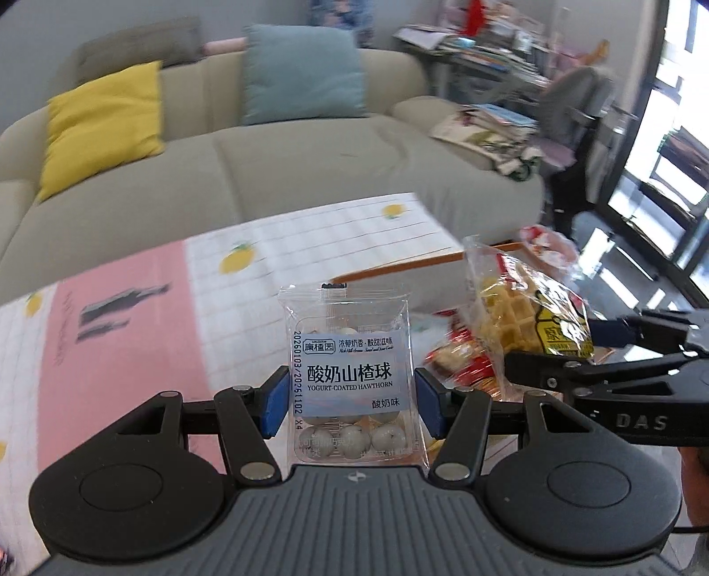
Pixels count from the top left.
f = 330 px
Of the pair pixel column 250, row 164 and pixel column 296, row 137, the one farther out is pixel column 296, row 137.
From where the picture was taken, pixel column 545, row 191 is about 117.8 cm away.
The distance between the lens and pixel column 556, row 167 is 110.0 cm.
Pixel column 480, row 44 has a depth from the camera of 129.4 cm.
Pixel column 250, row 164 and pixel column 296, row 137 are 20.8 cm apart.
